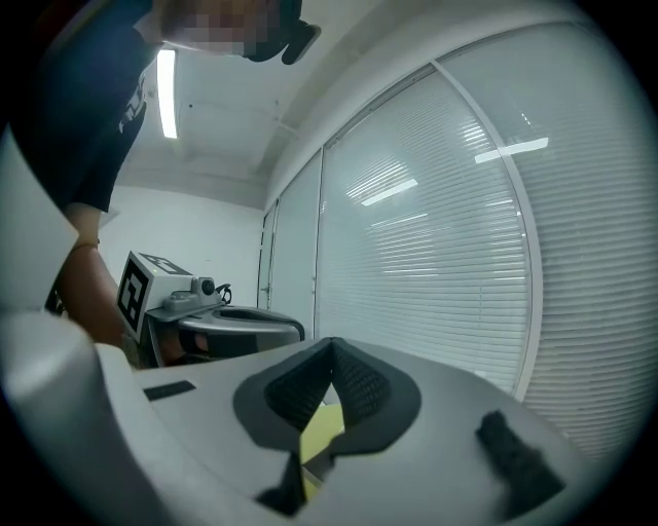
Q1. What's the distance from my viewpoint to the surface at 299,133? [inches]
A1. 73.3 inches.

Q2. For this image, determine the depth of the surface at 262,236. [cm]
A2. 277.2 centimetres.

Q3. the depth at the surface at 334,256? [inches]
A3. 38.9 inches.

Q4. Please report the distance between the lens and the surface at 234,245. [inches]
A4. 98.6 inches.

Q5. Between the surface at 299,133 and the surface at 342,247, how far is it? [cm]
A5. 210.2 centimetres.

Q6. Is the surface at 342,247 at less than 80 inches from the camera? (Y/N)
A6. Y.

